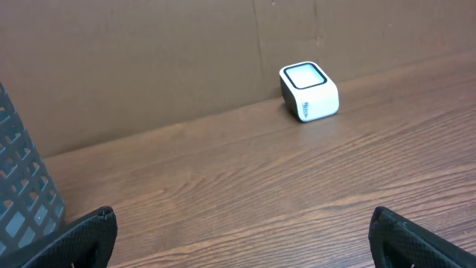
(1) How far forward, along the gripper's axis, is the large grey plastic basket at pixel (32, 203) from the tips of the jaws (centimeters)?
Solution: 11.8 centimeters
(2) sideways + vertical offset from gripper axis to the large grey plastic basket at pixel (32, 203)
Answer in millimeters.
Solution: 212 millimeters left, 100 millimeters down
